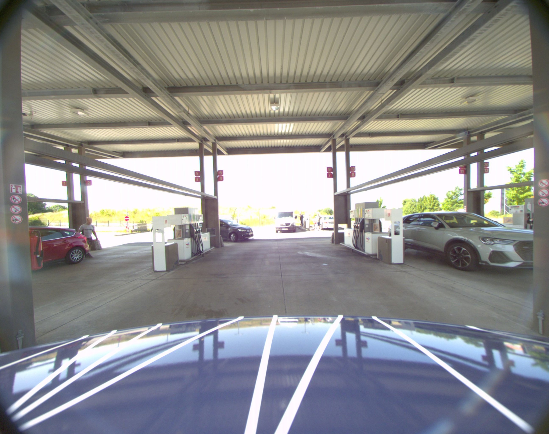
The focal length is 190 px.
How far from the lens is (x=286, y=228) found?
18.3m

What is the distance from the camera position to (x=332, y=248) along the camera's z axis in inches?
385

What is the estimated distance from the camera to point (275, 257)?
8.04 m

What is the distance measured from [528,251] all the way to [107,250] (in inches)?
679

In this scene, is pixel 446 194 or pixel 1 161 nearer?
pixel 1 161

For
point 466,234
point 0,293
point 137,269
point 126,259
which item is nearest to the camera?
point 0,293

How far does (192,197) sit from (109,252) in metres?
7.38

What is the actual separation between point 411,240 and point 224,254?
7.50m

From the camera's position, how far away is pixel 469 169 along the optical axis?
370 centimetres

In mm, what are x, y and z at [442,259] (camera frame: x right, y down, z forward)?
(4599, 1107, 5294)

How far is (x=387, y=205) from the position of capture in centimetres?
3656

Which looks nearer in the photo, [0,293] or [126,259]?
[0,293]

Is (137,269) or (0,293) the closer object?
(0,293)

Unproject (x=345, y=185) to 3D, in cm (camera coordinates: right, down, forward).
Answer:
(368, -178, 1016)

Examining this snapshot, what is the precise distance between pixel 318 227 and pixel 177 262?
1510 centimetres

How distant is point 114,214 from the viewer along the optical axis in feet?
166

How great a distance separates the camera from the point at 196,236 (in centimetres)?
769

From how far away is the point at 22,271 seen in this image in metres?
2.30

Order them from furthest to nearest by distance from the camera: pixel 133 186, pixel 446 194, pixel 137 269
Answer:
1. pixel 446 194
2. pixel 137 269
3. pixel 133 186

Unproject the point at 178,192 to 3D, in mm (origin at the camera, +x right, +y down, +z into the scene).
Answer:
(-3075, -850, 6082)

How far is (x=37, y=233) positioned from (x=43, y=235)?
6.8 inches

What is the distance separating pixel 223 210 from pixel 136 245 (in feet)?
139

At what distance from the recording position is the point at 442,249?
5441 millimetres
